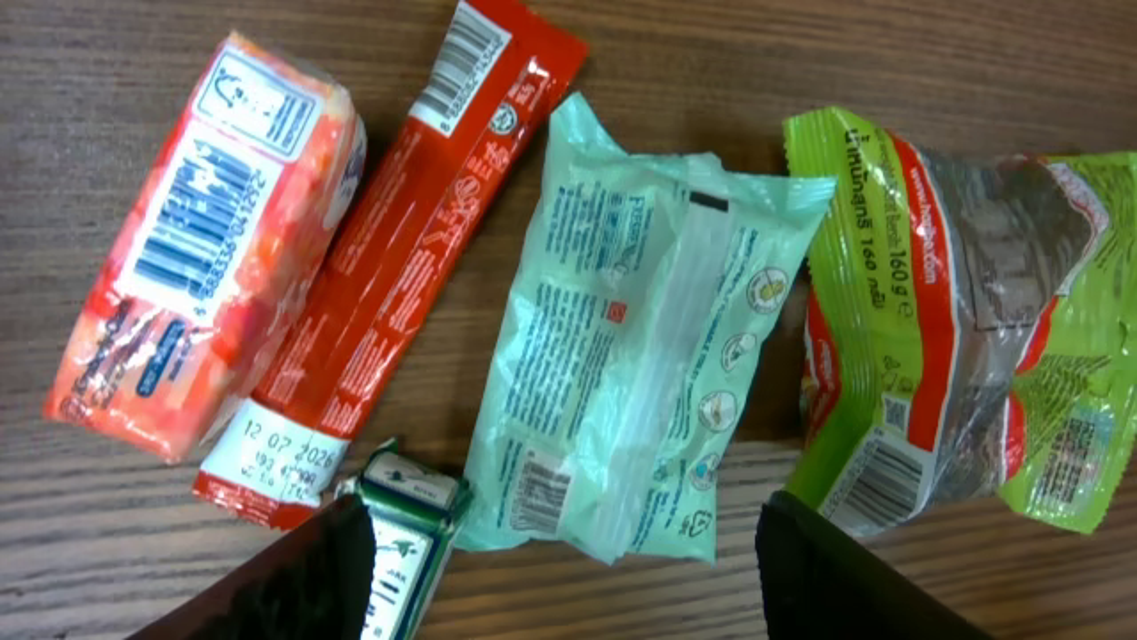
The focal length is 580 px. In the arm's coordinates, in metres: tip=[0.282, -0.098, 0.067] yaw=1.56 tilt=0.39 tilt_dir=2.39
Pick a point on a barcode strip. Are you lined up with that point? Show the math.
Barcode strip: pixel (542, 486)
Spot straight below the gripper: (499, 401)
Error right in the picture ≈ 0.010 m
Error up in the picture ≈ -0.023 m
Picture right, in the arm's axes = (cos(yaw), sin(yaw)) = (cos(1.56), sin(1.56)) = (0.011, 1.000)
Picture up, in the arm's axes = (-sin(yaw), cos(yaw)) = (-1.000, 0.011)
Move = error right · picture right + error up · picture up = 0.010 · (0.011, 1.000) + (-0.023) · (-1.000, 0.011) = (0.023, 0.010) m
New position = tip + move = (0.282, -0.098) + (0.023, 0.010) = (0.305, -0.088) m
Length of the move = √(0.023² + 0.010²) = 0.025 m
Lined up (within 0.02 m)? 0.025 ≥ 0.02, so no
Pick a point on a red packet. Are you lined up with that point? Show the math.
Red packet: pixel (196, 301)
Spot straight below the gripper: (499, 401)
Error right in the picture ≈ -0.059 m
Error up in the picture ≈ 0.035 m
Picture right, in the arm's axes = (cos(yaw), sin(yaw)) = (cos(1.56), sin(1.56)) = (0.011, 1.000)
Picture up, in the arm's axes = (-sin(yaw), cos(yaw)) = (-1.000, 0.011)
Move = error right · picture right + error up · picture up = -0.059 · (0.011, 1.000) + 0.035 · (-1.000, 0.011) = (-0.036, -0.059) m
New position = tip + move = (0.282, -0.098) + (-0.036, -0.059) = (0.246, -0.157) m
Length of the move = √((-0.036)² + (-0.059)²) = 0.069 m
Lined up (within 0.02 m)? 0.069 ≥ 0.02, so no
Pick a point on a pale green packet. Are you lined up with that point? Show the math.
Pale green packet: pixel (668, 239)
Spot straight below the gripper: (499, 401)
Error right in the picture ≈ 0.041 m
Error up in the picture ≈ 0.045 m
Picture right, in the arm's axes = (cos(yaw), sin(yaw)) = (cos(1.56), sin(1.56)) = (0.011, 1.000)
Picture up, in the arm's axes = (-sin(yaw), cos(yaw)) = (-1.000, 0.011)
Move = error right · picture right + error up · picture up = 0.041 · (0.011, 1.000) + 0.045 · (-1.000, 0.011) = (-0.045, 0.041) m
New position = tip + move = (0.282, -0.098) + (-0.045, 0.041) = (0.237, -0.057) m
Length of the move = √((-0.045)² + 0.041²) = 0.061 m
Lined up (within 0.02 m)? 0.061 ≥ 0.02, so no
